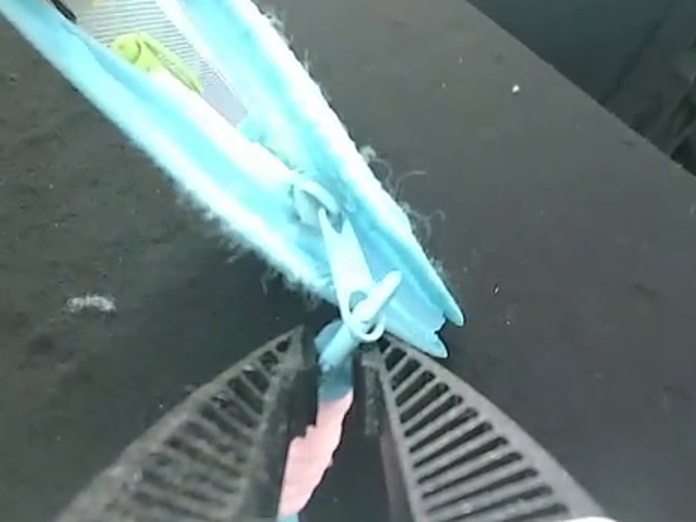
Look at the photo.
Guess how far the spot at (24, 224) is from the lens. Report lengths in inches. The depth is 11.5 in.
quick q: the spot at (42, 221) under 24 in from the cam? yep
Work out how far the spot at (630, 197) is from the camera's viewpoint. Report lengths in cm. Estimated at 40.7 cm.
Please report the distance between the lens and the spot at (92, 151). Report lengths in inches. About 12.8 in.
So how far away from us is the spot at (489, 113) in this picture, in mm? 424 mm from the camera.
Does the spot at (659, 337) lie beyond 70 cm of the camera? nope
